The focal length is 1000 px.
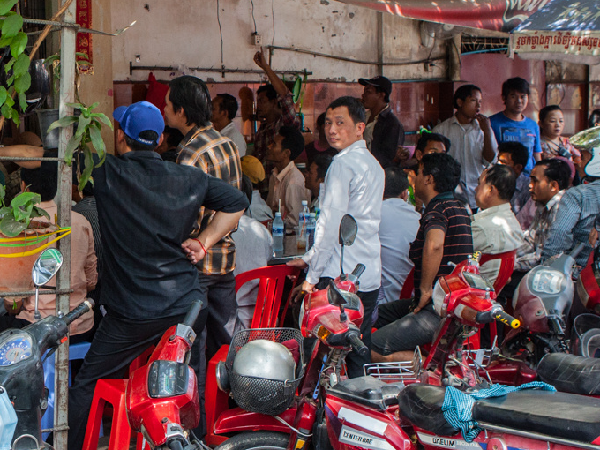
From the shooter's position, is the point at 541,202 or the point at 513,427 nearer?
the point at 513,427

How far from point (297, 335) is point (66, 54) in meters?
1.52

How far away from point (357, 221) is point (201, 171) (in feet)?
3.31

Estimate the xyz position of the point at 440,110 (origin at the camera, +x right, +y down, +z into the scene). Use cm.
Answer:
(163, -132, 1184)

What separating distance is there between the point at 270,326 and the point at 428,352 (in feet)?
2.97

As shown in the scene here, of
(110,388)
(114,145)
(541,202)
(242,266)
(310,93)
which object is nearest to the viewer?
(110,388)

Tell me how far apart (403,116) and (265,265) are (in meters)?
6.10

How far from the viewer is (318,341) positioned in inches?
163

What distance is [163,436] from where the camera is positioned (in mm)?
3264

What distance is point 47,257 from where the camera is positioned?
10.4 feet

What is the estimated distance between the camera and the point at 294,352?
4235 mm

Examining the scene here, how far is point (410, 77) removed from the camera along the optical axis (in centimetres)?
1159

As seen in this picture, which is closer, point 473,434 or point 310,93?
point 473,434

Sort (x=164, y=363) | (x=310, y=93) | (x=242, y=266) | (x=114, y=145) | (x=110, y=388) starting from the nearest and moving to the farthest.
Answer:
(x=164, y=363)
(x=110, y=388)
(x=242, y=266)
(x=114, y=145)
(x=310, y=93)

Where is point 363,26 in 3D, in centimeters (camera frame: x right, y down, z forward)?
(68, -217, 1112)

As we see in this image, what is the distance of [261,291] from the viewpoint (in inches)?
215

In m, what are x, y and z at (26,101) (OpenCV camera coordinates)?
(-1.16, -0.53, 4.21)

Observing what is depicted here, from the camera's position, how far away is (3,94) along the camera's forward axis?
3839 mm

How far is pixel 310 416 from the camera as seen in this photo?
3.97m

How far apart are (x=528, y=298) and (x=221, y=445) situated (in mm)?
1871

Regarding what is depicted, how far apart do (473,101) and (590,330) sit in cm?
509

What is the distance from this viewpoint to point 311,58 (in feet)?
34.8

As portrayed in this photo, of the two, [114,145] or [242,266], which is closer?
[242,266]
